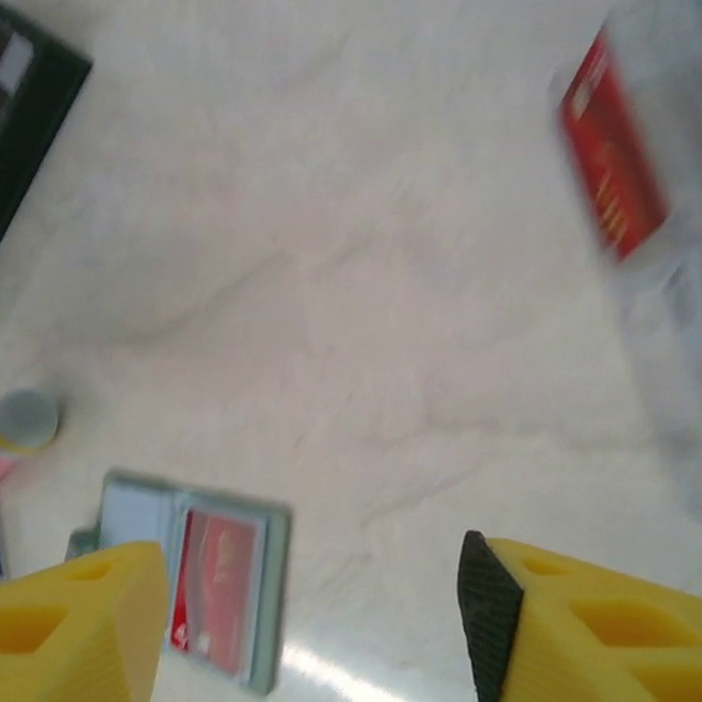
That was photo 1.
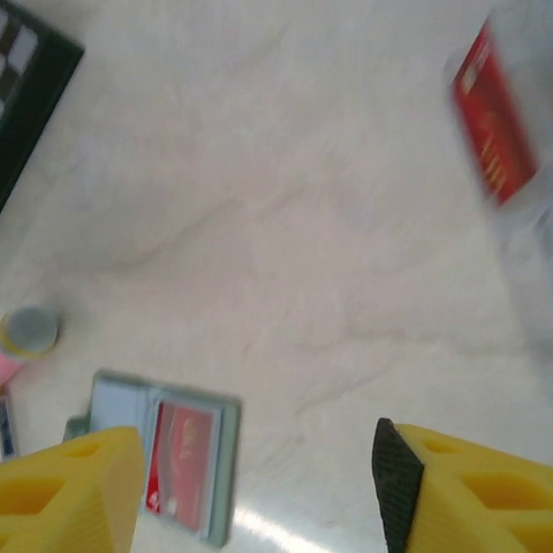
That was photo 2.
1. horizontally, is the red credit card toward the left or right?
left
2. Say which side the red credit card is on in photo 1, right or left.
left
